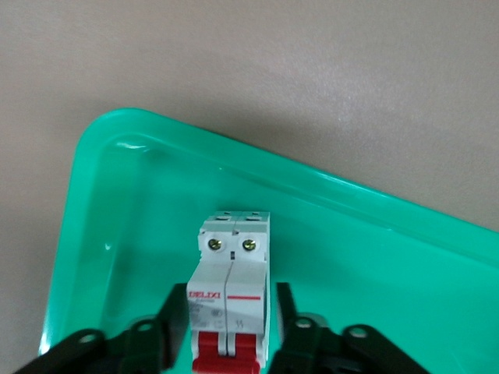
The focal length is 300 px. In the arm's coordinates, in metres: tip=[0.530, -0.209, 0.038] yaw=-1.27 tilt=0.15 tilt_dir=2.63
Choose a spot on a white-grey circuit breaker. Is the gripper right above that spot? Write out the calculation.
White-grey circuit breaker: pixel (231, 299)
Going straight down, the gripper lands at: (231, 297)
Gap right in the image ≈ 0.004 m
Gap up in the image ≈ 0.014 m
Image right, in the arm's axes = (cos(yaw), sin(yaw)) = (cos(-1.27), sin(-1.27)) = (0.296, -0.955)
Image up, in the arm's axes = (-sin(yaw), cos(yaw)) = (0.955, 0.296)
Move = gap right * image right + gap up * image up = 0.004 * (0.296, -0.955) + 0.014 * (0.955, 0.296) = (0.015, 0.000) m
Goal = tip + move = (0.530, -0.209) + (0.015, 0.000) = (0.545, -0.209) m
Distance to move = sqrt(0.015^2 + 0.000^2) = 0.015 m
Lined up (within 0.02 m)? 0.015 < 0.02, so yes
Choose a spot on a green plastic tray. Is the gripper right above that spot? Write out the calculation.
Green plastic tray: pixel (374, 258)
Going straight down, the gripper lands at: (231, 297)
Gap right in the image ≈ 0.087 m
Gap up in the image ≈ 0.007 m
Image right, in the arm's axes = (cos(yaw), sin(yaw)) = (cos(-1.27), sin(-1.27)) = (0.296, -0.955)
Image up, in the arm's axes = (-sin(yaw), cos(yaw)) = (0.955, 0.296)
Move = gap right * image right + gap up * image up = 0.087 * (0.296, -0.955) + 0.007 * (0.955, 0.296) = (0.032, -0.081) m
Goal = tip + move = (0.530, -0.209) + (0.032, -0.081) = (0.562, -0.290) m
Distance to move = sqrt(0.032^2 + (-0.081)^2) = 0.087 m
Lined up (within 0.02 m)? 0.087 >= 0.02, so no
